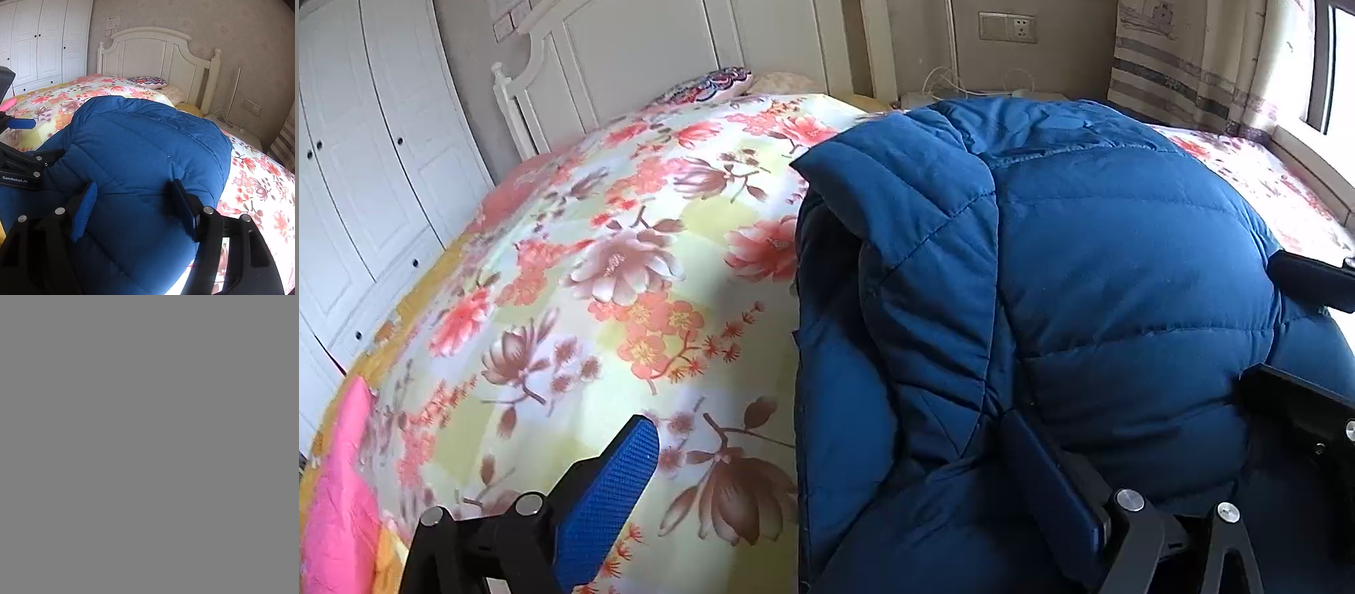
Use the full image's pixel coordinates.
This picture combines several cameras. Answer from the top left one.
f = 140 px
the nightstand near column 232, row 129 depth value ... 0.893 m
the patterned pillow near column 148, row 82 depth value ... 0.995 m
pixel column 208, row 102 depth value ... 1.063 m
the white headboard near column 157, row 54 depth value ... 1.150 m
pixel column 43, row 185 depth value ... 0.106 m
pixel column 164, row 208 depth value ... 0.106 m
